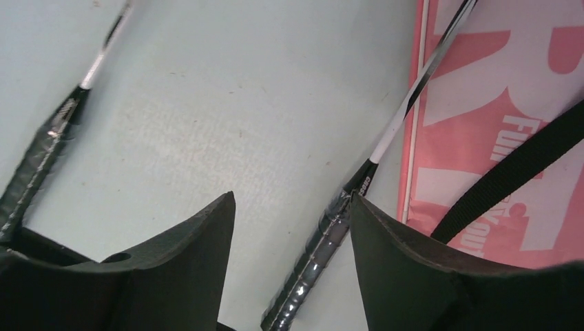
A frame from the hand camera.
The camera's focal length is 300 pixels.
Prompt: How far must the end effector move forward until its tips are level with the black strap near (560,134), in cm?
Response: Around 4.2 cm.

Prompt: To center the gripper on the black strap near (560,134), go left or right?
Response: Right.

